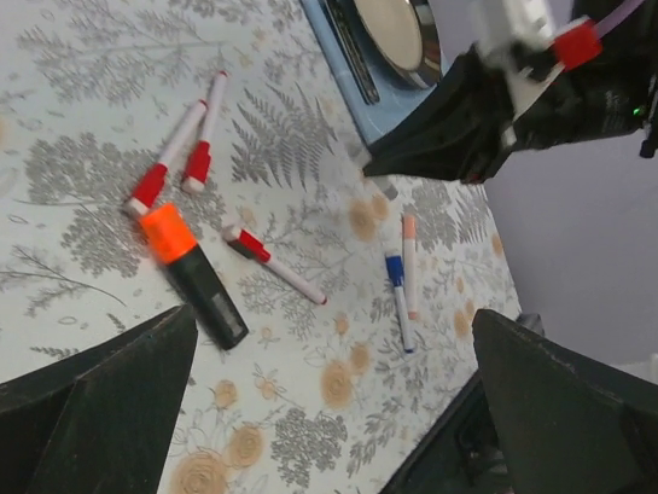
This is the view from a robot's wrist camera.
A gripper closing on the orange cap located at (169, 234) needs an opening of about 25mm.
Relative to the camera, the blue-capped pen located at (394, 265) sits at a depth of 503mm.
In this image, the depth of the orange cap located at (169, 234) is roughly 297mm.
